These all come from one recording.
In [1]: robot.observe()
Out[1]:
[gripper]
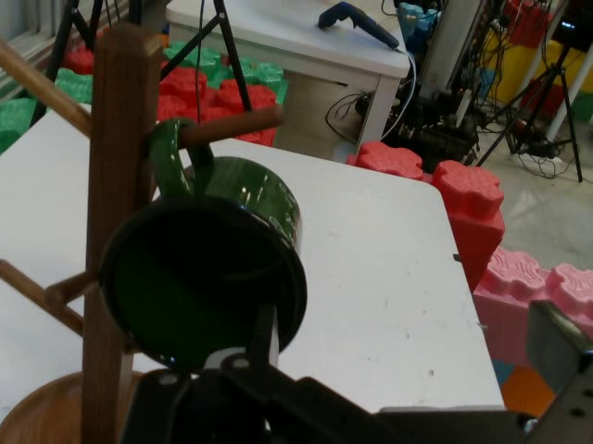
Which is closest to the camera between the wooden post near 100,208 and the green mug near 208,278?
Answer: The wooden post
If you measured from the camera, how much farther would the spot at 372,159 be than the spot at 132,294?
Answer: About 30 in
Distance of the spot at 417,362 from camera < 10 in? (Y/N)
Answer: N
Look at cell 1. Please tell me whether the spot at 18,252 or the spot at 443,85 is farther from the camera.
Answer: The spot at 443,85
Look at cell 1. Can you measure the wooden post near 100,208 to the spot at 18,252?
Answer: About 15 in
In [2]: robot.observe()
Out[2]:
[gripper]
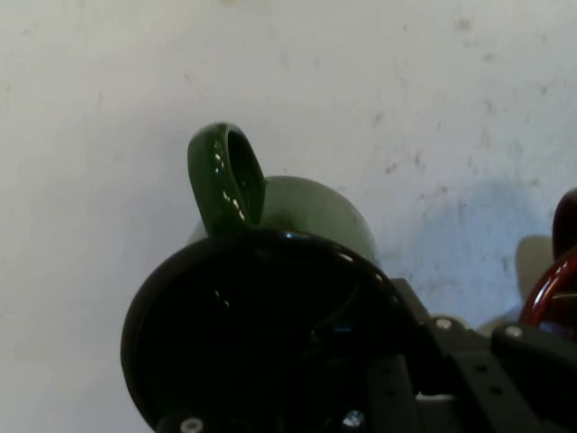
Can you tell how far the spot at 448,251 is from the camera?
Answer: About 11 in
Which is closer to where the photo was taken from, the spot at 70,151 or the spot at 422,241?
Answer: The spot at 422,241
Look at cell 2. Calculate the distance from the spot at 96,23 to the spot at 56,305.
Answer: About 8 in
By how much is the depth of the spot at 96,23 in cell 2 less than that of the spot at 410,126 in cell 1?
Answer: 71 in
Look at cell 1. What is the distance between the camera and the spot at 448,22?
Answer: About 82 in
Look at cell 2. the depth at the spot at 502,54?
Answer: About 12 in
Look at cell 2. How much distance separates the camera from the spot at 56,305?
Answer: About 13 in
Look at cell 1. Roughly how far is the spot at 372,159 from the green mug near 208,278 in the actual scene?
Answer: About 29 in
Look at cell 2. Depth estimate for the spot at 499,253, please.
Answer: About 11 in
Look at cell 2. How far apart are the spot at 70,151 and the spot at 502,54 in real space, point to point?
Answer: About 11 in
